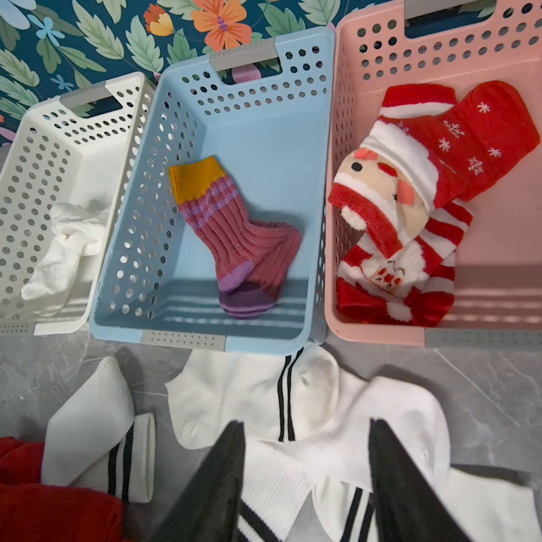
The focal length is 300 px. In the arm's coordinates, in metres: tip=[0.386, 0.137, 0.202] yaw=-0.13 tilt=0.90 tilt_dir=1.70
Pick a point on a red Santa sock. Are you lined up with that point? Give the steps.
Red Santa sock: pixel (396, 290)
Where the gripper would land if lowered straight down: (366, 415)
Error right in the image ≈ 0.036 m
Error up in the image ≈ 0.089 m
Image right, in the arm's axes = (cos(yaw), sin(yaw)) = (cos(-0.13), sin(-0.13)) = (0.992, -0.130)
Image up, in the arm's axes = (-sin(yaw), cos(yaw)) = (0.130, 0.992)
Move = error right × image right + error up × image up = 0.036 × (0.992, -0.130) + 0.089 × (0.130, 0.992) = (0.047, 0.084) m
Target = tip + move = (0.386, 0.137) + (0.047, 0.084) = (0.433, 0.221) m
Distance to move = √(0.047² + 0.084²) = 0.096 m
Lined up (within 0.02 m)? 0.096 ≥ 0.02, so no
